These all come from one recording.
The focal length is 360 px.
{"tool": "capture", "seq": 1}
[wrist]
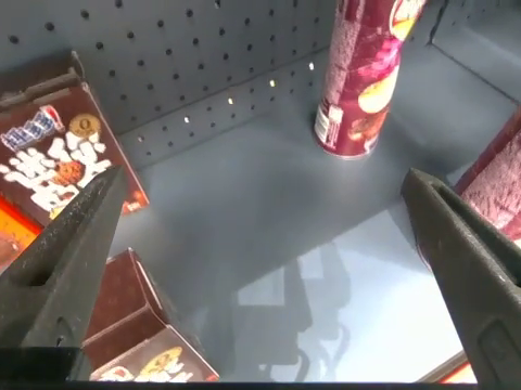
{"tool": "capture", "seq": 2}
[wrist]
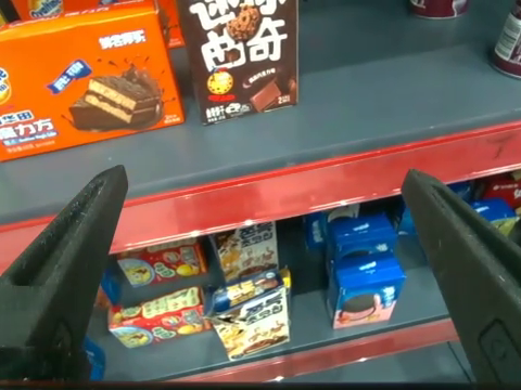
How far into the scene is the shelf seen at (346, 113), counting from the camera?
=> 32.2 cm
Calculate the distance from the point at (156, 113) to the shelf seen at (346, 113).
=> 16.6 cm
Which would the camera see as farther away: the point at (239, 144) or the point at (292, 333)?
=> the point at (292, 333)
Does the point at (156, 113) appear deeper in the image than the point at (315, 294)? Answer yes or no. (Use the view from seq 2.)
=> no
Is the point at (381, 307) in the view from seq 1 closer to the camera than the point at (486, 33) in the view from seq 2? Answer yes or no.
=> yes
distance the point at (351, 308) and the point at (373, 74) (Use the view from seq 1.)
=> 18.3 cm
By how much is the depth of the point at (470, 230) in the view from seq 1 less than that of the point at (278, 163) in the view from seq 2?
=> 19.0 cm
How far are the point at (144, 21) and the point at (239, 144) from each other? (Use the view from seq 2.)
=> 11.5 cm
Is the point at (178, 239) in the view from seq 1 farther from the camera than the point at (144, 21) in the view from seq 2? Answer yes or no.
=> yes
